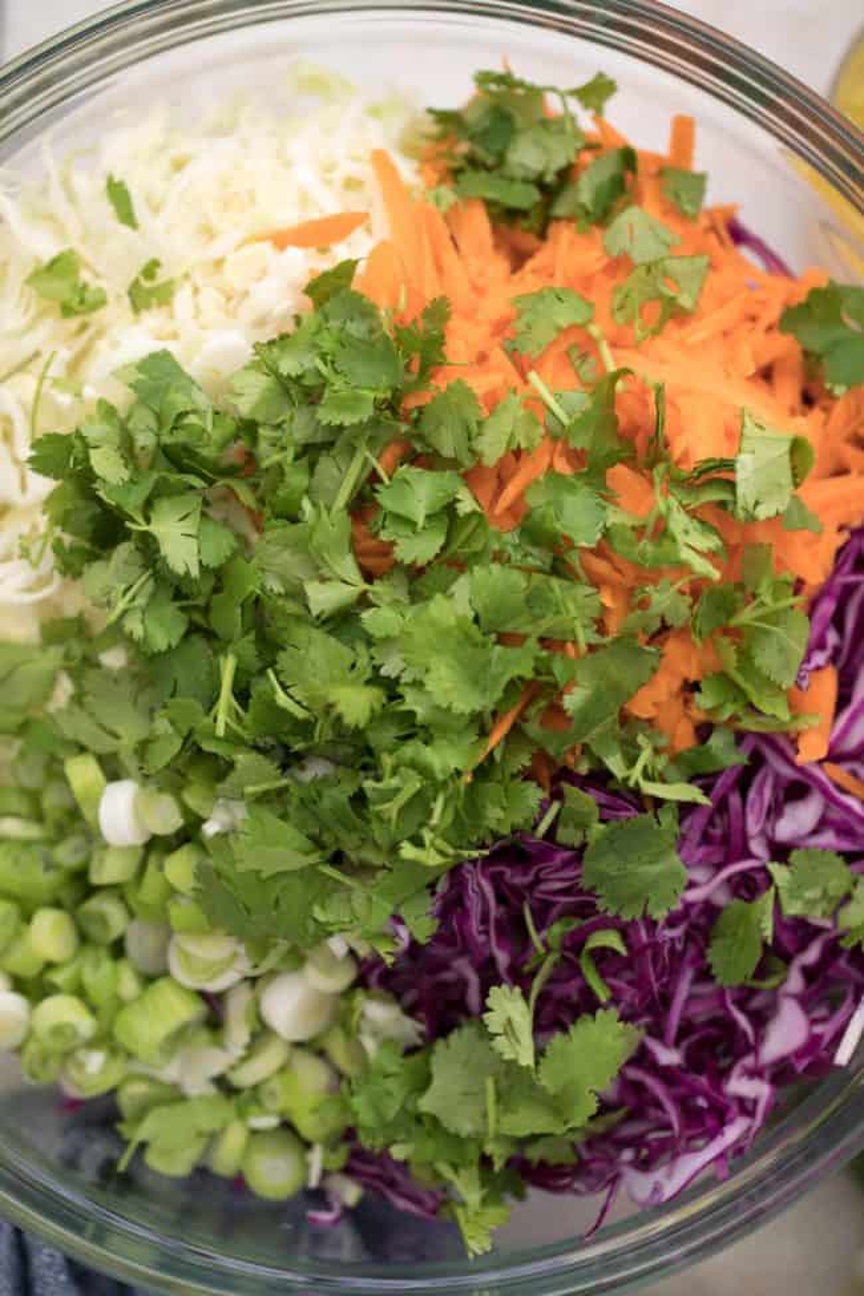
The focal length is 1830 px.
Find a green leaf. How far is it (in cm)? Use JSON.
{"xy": [586, 1064], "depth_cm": 44.2}
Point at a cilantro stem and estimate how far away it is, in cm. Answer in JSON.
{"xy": [40, 395], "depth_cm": 46.2}
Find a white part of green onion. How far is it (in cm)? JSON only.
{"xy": [206, 960], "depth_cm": 46.4}
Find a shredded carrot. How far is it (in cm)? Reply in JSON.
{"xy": [317, 231], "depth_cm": 46.6}
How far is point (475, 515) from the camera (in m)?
0.427
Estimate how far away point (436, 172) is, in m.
0.495
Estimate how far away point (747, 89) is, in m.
0.495
